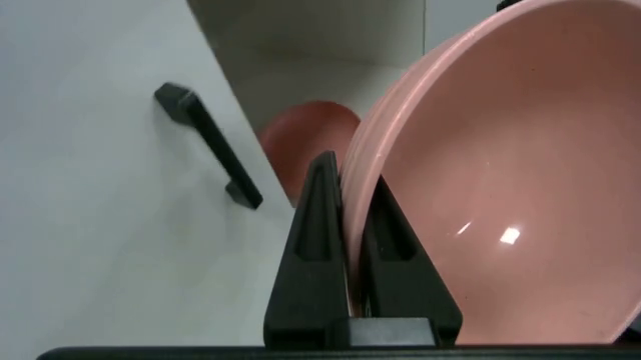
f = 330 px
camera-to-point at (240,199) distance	23.7 cm
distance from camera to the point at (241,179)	21.9 cm
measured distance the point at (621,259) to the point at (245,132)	22.5 cm
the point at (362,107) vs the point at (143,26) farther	the point at (362,107)
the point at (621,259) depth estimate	15.0 cm
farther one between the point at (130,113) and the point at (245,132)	the point at (245,132)
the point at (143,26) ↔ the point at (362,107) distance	41.6 cm
